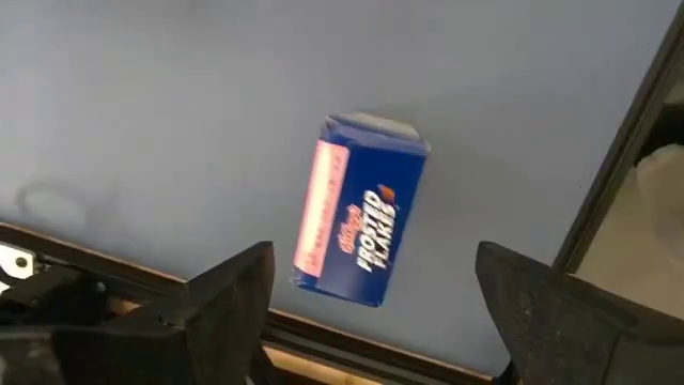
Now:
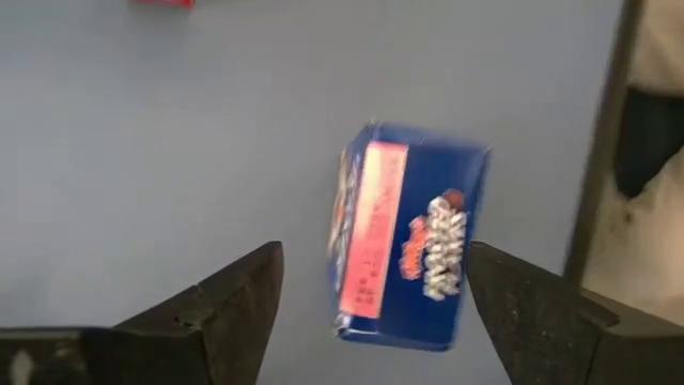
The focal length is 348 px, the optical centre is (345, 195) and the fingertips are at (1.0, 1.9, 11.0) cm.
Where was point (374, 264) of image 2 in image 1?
[319, 237]
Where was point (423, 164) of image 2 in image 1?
[363, 163]
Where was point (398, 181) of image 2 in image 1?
[340, 176]
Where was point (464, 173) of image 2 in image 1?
[399, 171]
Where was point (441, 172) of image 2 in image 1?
[379, 170]
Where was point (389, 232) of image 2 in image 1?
[330, 215]
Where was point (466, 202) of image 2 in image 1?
[397, 197]
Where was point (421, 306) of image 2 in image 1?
[355, 272]
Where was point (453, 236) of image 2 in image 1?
[382, 223]
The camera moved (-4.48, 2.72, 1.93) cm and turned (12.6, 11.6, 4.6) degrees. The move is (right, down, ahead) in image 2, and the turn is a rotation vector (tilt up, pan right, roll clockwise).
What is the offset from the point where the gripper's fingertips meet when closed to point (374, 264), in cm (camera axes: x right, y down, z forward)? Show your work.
Match in image 1: (319, 237)
Lens distortion: small
Corrected for the turn = (319, 237) rotated by (-12.6, -11.6, -4.6) degrees = (249, 327)
Disparity in x = 249 − 374 = -125 px
Pixels from centre = 249 − 345 = -96 px
Depth = (focal length × move right − pixels from centre × move ahead) / disparity = (348 × (-4.48) − (-96) × 1.93) / (-125) = (-1559.04 − (-185.28)) / (-125) = -1373.76 / (-125) = 11.0 cm
Right of the camera = (x − centre x) × depth / focal length = (374 − 345) × 11.0 / 348 = 0.9 cm
Down from the camera = (y − centre y) × depth / focal length = (264 − 195) × 11.0 / 348 = 2.2 cm
From the fingertips = (right, down, depth) − fingertips = (0.9, 2.2, 11.0) − (1.0, 1.9, 11.0) = (-0.1, 0.3, 0.0) cm
Between the fingers? yes
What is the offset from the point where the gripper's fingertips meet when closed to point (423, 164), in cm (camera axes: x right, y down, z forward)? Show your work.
Match in image 1: (363, 163)
Lens distortion: small
Corrected for the turn = (363, 163) rotated by (-12.6, -11.6, -4.6) degrees = (292, 242)
Disparity in x = 292 − 423 = -131 px
Pixels from centre = 292 − 345 = -53 px
Depth = (focal length × move right − pixels from centre × move ahead) / disparity = (348 × (-4.48) − (-53) × 1.93) / (-131) = (-1559.04 − (-102.29)) / (-131) = -1456.75 / (-131) = 11.1 cm
Right of the camera = (x − centre x) × depth / focal length = (423 − 345) × 11.1 / 348 = 2.5 cm
Down from the camera = (y − centre y) × depth / focal length = (164 − 195) × 11.1 / 348 = -1.0 cm
From the fingertips = (right, down, depth) − fingertips = (2.5, -1.0, 11.1) − (1.0, 1.9, 11.0) = (1.5, -2.9, 0.1) cm
Between the fingers? no
